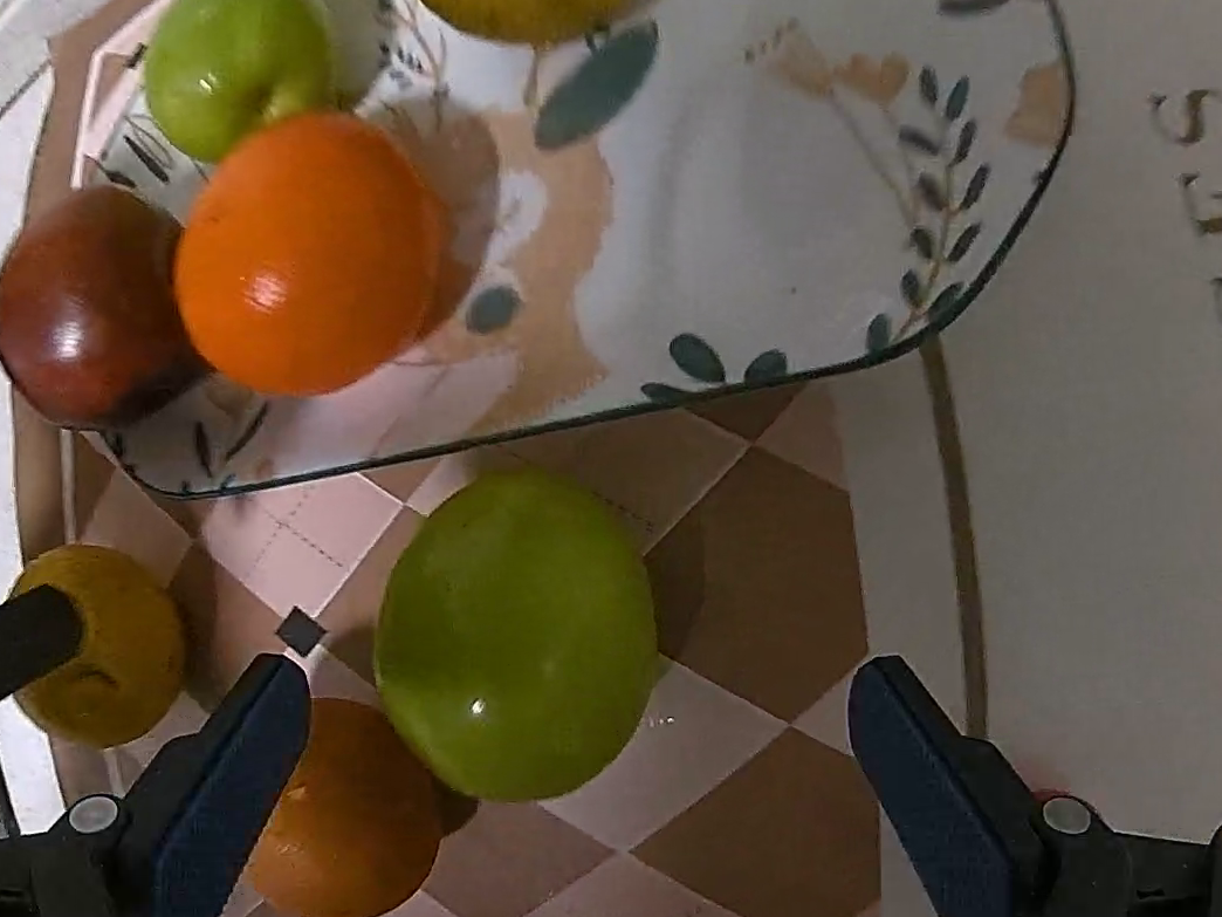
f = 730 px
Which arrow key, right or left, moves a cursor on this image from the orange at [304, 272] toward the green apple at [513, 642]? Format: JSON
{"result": "right"}

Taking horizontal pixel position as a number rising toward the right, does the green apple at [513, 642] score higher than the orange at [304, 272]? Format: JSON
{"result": "yes"}

